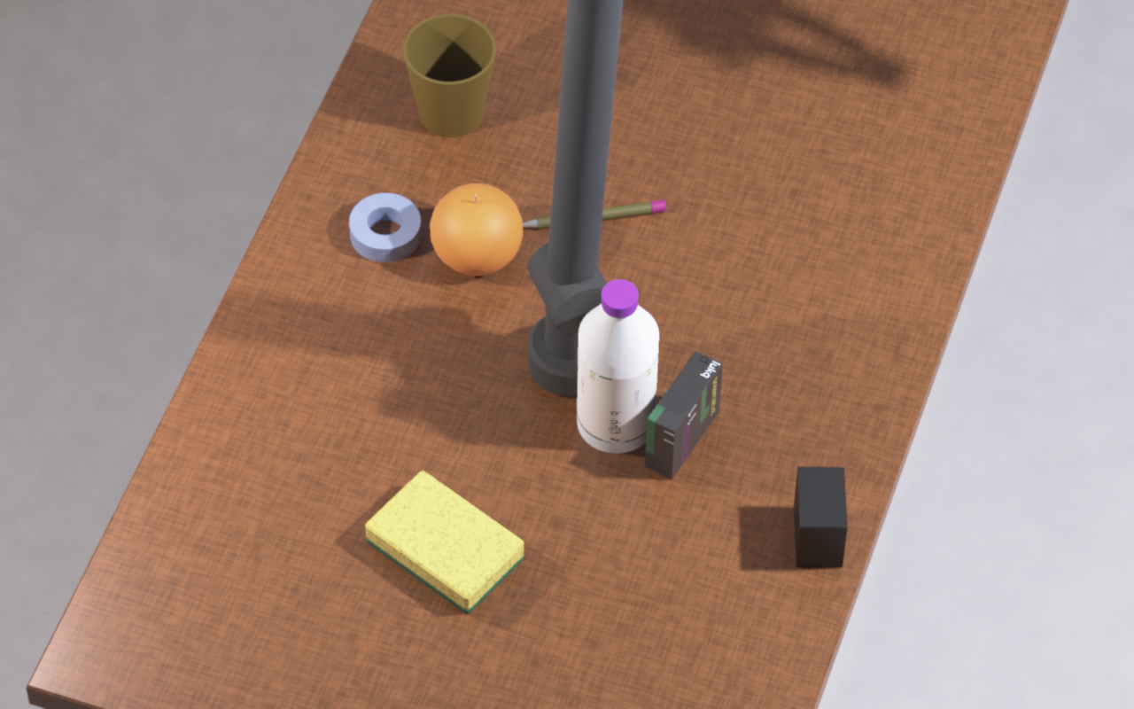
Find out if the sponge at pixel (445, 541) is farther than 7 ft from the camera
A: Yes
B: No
A: Yes

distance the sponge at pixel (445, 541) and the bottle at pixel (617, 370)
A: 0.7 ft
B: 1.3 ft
A: 0.7 ft

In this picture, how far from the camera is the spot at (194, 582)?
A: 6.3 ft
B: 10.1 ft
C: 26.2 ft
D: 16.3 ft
B: 10.1 ft

